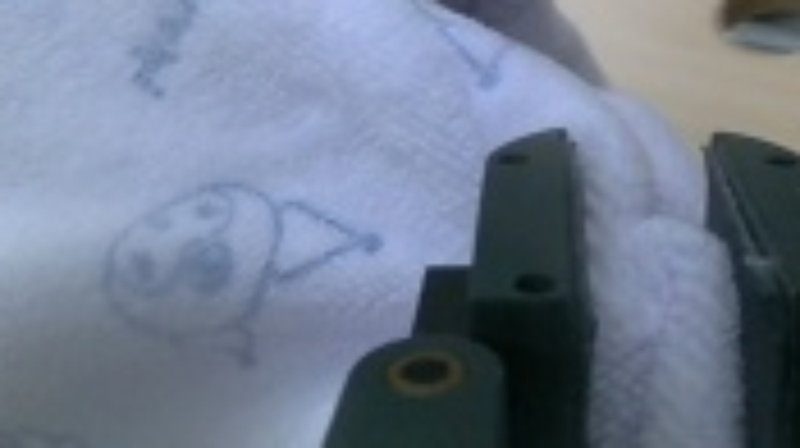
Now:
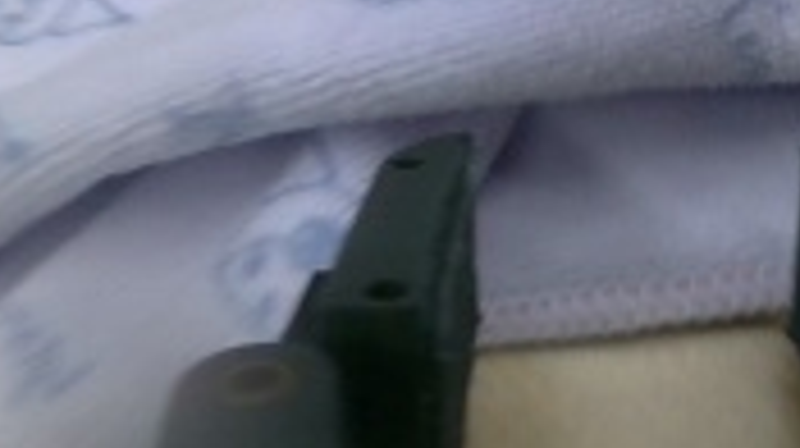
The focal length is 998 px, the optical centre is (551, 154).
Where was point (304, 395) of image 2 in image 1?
on the gripper
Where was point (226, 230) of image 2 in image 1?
out of view
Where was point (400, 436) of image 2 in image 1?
on the gripper
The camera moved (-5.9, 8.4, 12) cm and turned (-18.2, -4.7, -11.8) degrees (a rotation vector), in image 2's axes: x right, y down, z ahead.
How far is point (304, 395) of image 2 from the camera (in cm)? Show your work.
In image 1: it moves with the camera, so can't triangulate
Estimated depth ~ 6.6 cm
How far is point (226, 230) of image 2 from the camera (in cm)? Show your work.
In image 1: out of view, so can't triangulate
Estimated depth ~ 10.9 cm
